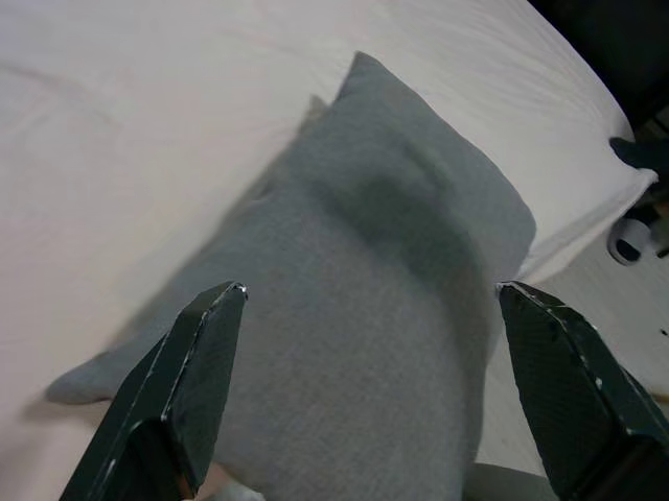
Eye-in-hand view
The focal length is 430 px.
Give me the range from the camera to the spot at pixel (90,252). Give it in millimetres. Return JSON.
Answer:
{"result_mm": 316}
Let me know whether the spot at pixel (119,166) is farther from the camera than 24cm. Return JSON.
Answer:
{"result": true}
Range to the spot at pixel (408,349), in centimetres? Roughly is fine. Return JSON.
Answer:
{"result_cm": 27}
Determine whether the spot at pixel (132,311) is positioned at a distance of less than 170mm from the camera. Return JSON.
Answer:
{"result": false}
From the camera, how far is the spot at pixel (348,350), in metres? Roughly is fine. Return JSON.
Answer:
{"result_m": 0.25}
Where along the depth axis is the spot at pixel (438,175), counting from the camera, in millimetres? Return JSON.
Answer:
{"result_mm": 349}
